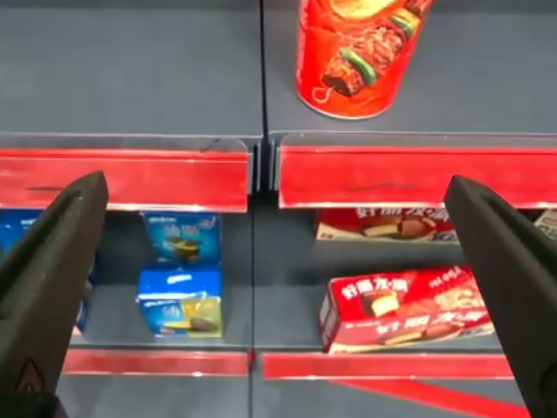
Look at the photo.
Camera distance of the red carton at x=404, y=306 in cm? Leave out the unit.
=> 51.8
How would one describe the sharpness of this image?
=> Somewhat soft and slightly blurry
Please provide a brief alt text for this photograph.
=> Gripper facing shelves of packaged snacks
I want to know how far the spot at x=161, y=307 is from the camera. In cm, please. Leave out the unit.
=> 49.2
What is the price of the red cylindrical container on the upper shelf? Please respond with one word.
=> Unknown
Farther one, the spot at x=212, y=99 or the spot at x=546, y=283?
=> spot at x=212, y=99
